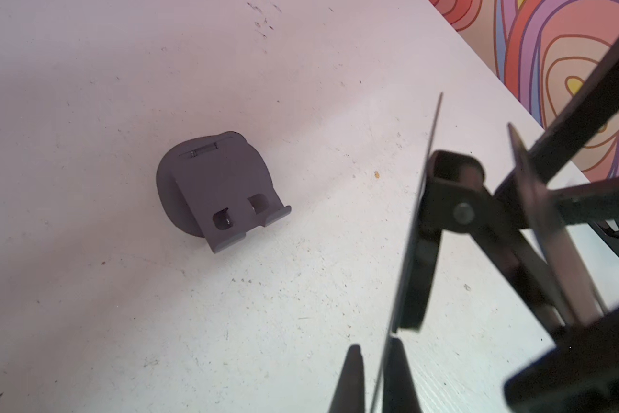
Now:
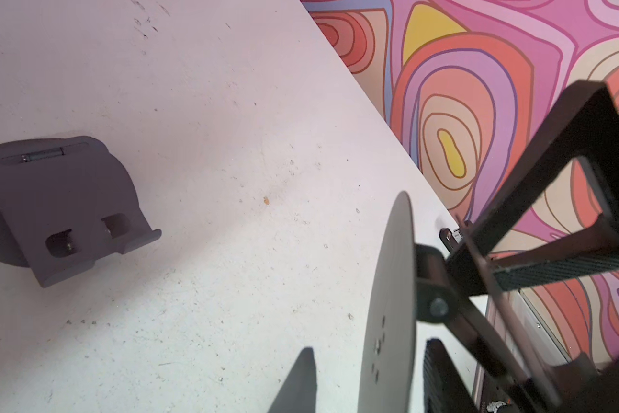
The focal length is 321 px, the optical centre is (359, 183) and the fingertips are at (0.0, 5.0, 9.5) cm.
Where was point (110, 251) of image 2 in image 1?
[255, 224]
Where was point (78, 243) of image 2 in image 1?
[233, 218]
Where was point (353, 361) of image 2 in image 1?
[472, 331]
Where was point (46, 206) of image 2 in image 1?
[210, 190]
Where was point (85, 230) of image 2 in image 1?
[237, 208]
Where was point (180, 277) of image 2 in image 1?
[309, 246]
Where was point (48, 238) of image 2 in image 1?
[214, 215]
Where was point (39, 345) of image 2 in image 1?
[217, 296]
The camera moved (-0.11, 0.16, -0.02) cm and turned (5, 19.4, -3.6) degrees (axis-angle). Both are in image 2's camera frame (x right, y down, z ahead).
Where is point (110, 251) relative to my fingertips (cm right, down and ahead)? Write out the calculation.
Match in image 1: (255, 224)
Lens distortion: small
With the camera's turn undone = (255, 224) rotated by (-5, -19.4, 3.6) degrees = (107, 252)
Shift in x = 107 − 110 = -3 px, too small to triangulate
Estimated depth ≈ 19.8 cm
Right of the camera ≈ -15.4 cm
Down from the camera ≈ 3.9 cm
Offset = (right, down, depth) − fingertips = (-15.4, 3.9, 19.8) − (0.0, 5.0, 9.5) = (-15.4, -1.1, 10.3) cm
Between the fingers? no
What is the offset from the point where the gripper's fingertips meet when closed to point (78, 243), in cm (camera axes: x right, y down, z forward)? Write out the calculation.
Match in image 1: (233, 218)
Lens distortion: small
With the camera's turn undone = (233, 218) rotated by (-5, -19.4, 3.6) degrees = (75, 245)
Shift in x = 75 − 78 = -3 px, too small to triangulate
Estimated depth ≈ 19.0 cm
Right of the camera ≈ -16.7 cm
Down from the camera ≈ 3.3 cm
Offset = (right, down, depth) − fingertips = (-16.7, 3.3, 19.0) − (0.0, 5.0, 9.5) = (-16.7, -1.7, 9.5) cm
Between the fingers? no
